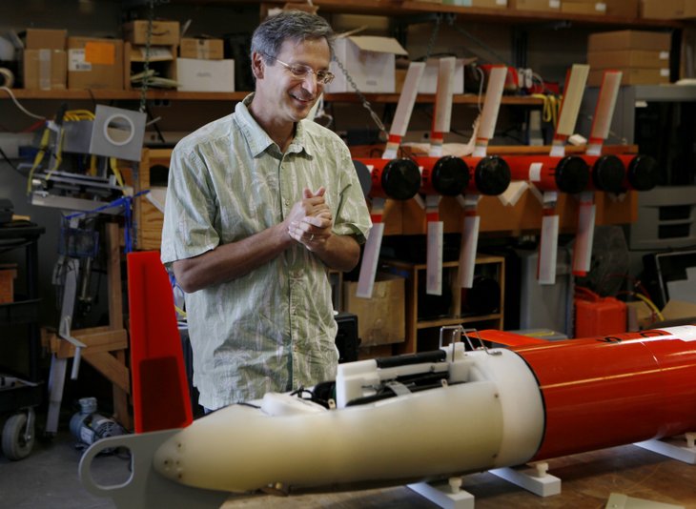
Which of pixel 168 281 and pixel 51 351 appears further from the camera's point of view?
pixel 51 351

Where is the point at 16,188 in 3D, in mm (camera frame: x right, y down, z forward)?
(-1441, -288, 4062)

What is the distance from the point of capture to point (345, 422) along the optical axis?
1424 millimetres

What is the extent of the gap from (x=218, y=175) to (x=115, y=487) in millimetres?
646

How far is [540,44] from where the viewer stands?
531 centimetres

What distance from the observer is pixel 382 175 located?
344cm

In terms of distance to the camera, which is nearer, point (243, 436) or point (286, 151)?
point (243, 436)

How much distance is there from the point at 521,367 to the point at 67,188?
94.0 inches

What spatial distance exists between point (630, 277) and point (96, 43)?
2.99 m

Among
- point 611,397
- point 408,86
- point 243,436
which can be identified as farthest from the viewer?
point 408,86

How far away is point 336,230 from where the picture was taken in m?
1.88

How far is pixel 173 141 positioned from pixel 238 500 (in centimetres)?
293

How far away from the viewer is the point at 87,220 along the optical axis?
3.61m

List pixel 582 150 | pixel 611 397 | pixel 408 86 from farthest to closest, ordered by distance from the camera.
1. pixel 582 150
2. pixel 408 86
3. pixel 611 397

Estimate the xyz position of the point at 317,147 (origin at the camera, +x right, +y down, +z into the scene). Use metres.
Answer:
(-0.06, -0.22, 1.89)

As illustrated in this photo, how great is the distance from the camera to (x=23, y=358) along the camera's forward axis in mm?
4129

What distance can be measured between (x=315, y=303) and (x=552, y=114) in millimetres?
3283

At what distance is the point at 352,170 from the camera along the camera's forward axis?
77.0 inches

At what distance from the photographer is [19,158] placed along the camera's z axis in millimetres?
4000

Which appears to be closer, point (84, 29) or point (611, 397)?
point (611, 397)

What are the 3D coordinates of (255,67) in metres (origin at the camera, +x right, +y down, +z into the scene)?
(-0.18, -0.37, 1.82)

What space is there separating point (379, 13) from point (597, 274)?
5.59ft

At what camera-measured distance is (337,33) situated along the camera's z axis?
4.32 meters
